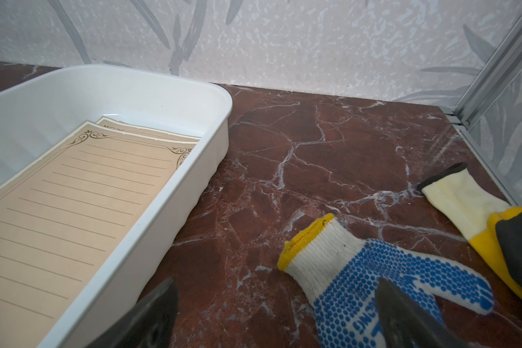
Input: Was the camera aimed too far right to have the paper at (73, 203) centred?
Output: yes
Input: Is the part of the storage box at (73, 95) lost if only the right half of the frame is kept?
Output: yes
